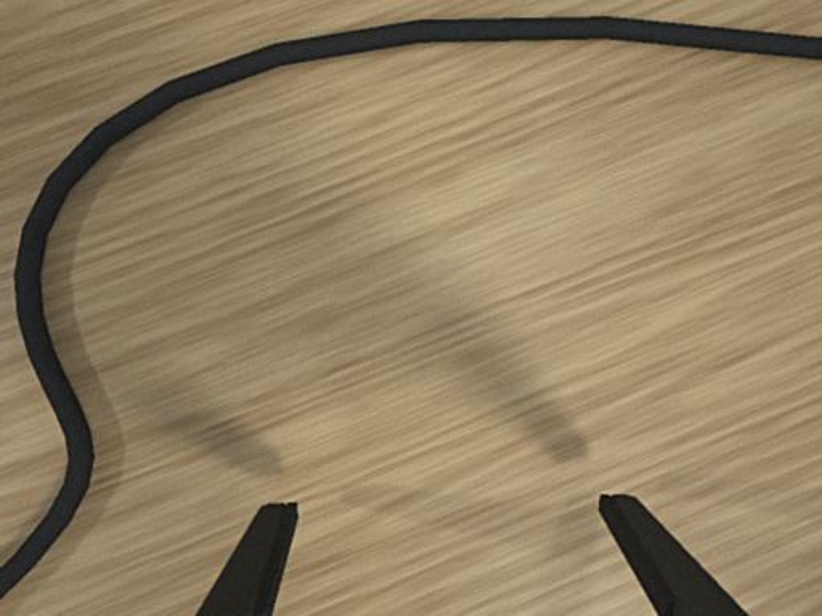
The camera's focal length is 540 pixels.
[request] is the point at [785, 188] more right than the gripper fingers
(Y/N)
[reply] Y
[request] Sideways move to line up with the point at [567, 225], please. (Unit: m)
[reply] right by 0.030 m
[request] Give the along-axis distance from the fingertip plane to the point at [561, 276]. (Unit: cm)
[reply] 2.7 cm
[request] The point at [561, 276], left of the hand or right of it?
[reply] right
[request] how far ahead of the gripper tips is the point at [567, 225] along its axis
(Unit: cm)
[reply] 3.1 cm
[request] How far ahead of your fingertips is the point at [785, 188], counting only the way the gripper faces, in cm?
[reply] 3.5 cm
